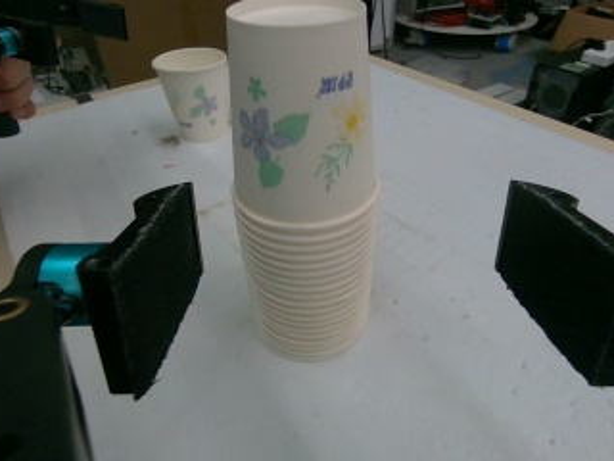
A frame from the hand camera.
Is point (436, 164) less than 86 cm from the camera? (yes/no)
yes

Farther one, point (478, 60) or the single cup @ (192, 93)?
Probably point (478, 60).

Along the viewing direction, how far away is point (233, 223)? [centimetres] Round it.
Looks like 34 cm.

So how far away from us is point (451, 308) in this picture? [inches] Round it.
Estimated at 10 in.

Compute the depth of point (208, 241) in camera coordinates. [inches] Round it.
13 in or so.

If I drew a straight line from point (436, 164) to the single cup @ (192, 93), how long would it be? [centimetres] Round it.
That's roughly 25 cm.

